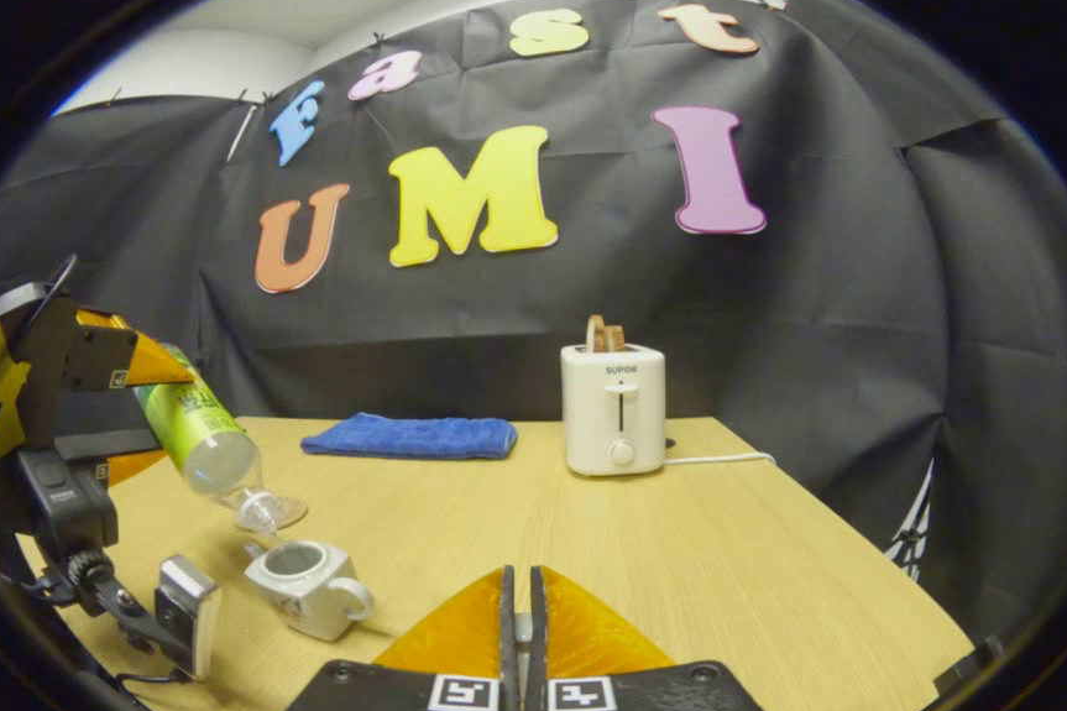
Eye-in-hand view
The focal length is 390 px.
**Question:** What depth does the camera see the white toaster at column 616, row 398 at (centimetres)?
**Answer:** Around 45.0 centimetres.

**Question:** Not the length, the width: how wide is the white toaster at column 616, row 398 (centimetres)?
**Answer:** Around 12.3 centimetres.

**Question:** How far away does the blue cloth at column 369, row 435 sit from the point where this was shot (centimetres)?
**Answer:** Around 61.8 centimetres.

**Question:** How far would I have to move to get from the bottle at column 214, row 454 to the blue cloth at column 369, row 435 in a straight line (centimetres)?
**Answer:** Around 43.9 centimetres.

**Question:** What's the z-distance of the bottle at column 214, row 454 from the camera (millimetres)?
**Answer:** Around 186 millimetres.

